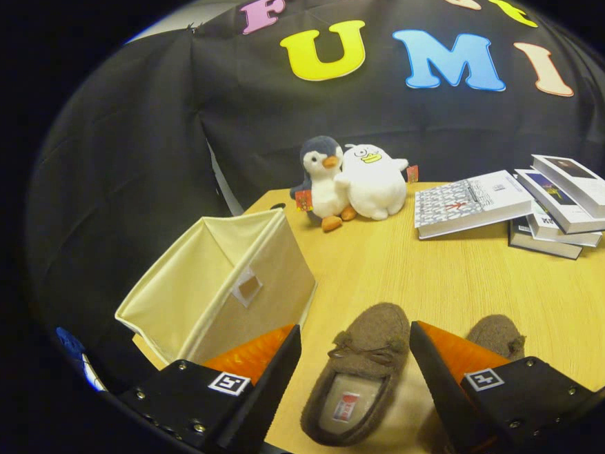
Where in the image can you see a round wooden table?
(459,279)

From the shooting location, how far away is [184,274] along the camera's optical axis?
0.36 meters

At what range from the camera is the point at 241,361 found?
94mm

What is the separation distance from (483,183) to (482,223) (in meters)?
0.15

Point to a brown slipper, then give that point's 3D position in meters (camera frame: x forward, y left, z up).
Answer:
(358, 372), at (0.187, -0.049, -0.176)

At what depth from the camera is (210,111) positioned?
864 millimetres

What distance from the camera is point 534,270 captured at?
0.22 meters

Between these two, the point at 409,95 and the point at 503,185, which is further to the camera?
the point at 409,95

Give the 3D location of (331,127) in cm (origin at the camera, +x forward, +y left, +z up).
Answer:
(75.0, -8.6, 41.8)

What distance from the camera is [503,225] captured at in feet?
1.08

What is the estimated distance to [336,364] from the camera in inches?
7.97

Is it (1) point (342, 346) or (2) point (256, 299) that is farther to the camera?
(2) point (256, 299)

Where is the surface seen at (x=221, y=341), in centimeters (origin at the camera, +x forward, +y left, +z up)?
(19.2, 9.0, -12.7)

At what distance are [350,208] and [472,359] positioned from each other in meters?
0.49

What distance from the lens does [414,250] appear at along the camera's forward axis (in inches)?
15.07

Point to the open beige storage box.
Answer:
[217,285]

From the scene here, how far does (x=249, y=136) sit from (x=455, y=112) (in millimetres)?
805

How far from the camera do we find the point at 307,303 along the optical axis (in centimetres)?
37.1

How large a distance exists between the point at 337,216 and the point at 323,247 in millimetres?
101

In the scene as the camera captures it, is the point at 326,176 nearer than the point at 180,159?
Yes
